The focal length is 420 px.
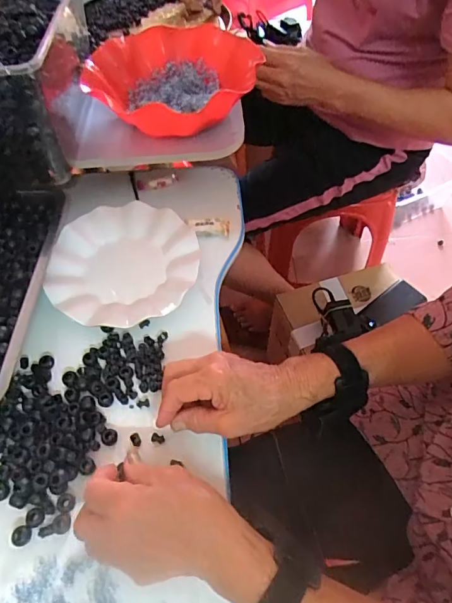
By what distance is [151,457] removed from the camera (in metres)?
0.40

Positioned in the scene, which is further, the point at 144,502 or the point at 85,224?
the point at 85,224

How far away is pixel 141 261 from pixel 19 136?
18.7 centimetres

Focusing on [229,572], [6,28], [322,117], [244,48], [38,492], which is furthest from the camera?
[322,117]

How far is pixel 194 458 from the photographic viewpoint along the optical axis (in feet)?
1.31

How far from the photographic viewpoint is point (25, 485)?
0.37 m

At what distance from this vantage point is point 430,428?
436mm

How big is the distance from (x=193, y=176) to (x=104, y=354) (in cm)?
29.5

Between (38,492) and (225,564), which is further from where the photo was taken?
(38,492)

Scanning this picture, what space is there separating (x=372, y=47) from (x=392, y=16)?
0.05 metres

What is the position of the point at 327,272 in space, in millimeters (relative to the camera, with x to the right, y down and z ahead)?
(330, -94, 1367)

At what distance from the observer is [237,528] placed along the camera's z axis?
0.985 ft

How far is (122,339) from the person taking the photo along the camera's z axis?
457mm

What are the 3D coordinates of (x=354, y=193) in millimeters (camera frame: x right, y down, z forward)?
(251, -212, 819)

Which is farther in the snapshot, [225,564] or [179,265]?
[179,265]

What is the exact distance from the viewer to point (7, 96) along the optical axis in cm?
45.7

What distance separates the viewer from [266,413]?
366 millimetres

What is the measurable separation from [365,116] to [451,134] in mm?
129

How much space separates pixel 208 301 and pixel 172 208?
0.15m

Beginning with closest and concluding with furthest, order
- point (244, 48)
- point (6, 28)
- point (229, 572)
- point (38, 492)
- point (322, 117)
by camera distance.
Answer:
point (229, 572) → point (38, 492) → point (6, 28) → point (244, 48) → point (322, 117)

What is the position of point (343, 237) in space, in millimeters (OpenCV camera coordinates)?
(381, -205, 1356)

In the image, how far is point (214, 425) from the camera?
377 mm

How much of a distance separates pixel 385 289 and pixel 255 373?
0.63 meters
